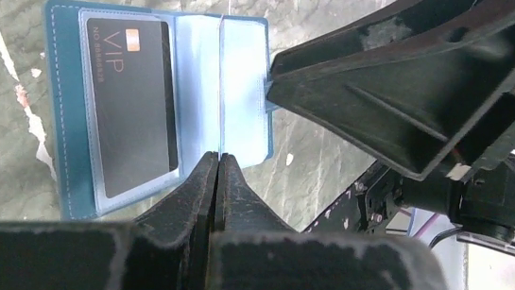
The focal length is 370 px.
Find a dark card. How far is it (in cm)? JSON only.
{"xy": [130, 65], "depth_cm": 18.6}
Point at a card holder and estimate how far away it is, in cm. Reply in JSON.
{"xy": [156, 89], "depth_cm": 19.9}
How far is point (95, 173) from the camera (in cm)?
17.9
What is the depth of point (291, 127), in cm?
30.8
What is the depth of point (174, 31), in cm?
20.9
